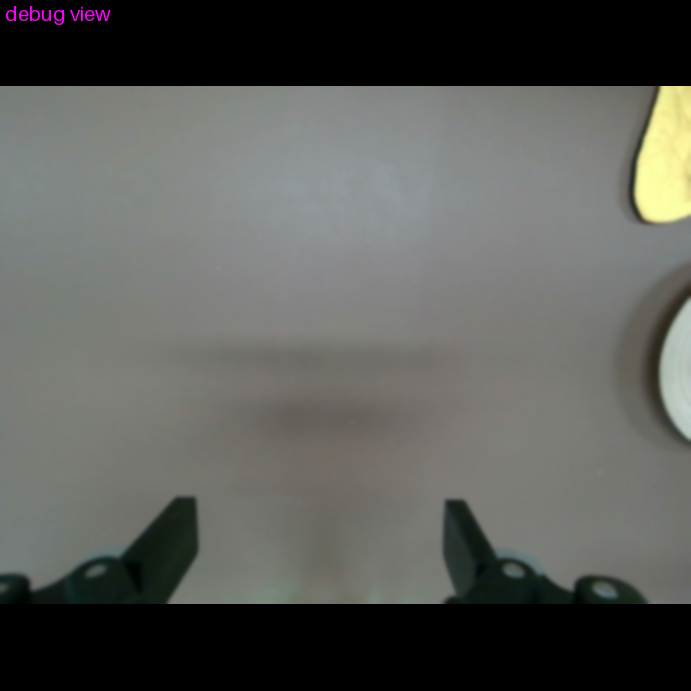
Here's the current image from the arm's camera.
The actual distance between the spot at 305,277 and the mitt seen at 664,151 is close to 19 in.
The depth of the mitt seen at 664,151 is 21 in.
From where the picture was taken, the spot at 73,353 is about 23 in away.
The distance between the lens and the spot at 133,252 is 21 in.
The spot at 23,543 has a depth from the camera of 25 in.
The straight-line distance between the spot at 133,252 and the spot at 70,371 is 8 in.
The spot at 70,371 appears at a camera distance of 23 in.
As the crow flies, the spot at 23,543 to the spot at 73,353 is 13 in.
